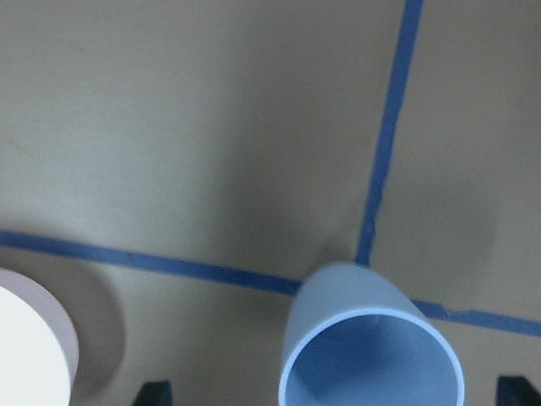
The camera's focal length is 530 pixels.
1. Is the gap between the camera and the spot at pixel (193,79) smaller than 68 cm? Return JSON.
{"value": true}
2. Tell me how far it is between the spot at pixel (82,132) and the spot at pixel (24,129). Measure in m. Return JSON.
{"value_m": 0.037}
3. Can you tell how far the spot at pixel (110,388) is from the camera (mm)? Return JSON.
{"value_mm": 388}
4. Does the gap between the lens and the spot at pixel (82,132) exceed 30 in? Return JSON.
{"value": false}
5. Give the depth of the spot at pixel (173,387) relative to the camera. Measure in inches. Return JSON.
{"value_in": 15.2}
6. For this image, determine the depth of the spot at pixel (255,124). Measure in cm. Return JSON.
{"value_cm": 34.2}
